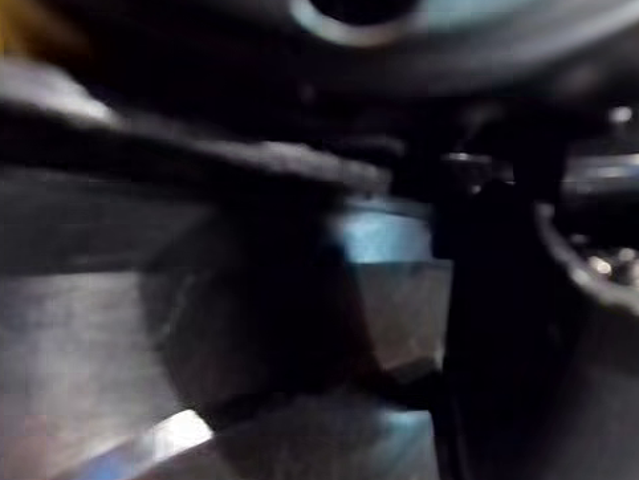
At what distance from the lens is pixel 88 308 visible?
6.1 centimetres

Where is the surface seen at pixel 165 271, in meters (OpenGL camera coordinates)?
(-0.024, -0.005, -0.066)

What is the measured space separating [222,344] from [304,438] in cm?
2.5

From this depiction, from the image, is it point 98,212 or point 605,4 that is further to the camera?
point 98,212

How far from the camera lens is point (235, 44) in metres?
0.045

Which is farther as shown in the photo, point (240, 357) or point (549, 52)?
point (240, 357)

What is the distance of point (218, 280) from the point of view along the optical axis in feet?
0.229

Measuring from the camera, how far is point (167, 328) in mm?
66

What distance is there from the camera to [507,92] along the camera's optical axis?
0.152 feet

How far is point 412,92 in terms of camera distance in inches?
1.84

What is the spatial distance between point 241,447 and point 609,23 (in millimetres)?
80

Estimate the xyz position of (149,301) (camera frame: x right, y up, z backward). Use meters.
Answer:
(-0.026, -0.010, -0.065)

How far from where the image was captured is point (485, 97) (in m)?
0.047

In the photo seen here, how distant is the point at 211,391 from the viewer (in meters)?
0.069

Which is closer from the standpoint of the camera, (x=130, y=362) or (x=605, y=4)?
(x=605, y=4)

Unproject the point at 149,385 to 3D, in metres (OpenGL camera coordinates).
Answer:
(-0.027, -0.023, -0.065)

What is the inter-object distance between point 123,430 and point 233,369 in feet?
0.059

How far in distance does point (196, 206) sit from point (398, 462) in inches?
2.70

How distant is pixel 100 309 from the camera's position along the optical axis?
2.44 inches

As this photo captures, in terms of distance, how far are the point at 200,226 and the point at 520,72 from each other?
5.1 centimetres
